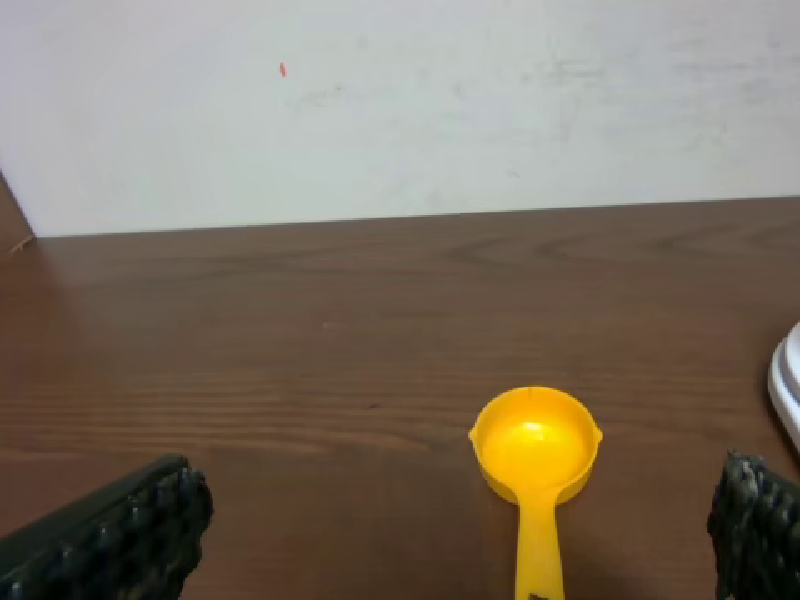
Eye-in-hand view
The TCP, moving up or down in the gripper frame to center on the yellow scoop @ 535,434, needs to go 5.2 inches down.
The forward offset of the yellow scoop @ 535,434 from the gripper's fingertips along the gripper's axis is 6.9 inches.
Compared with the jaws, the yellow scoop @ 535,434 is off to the right.
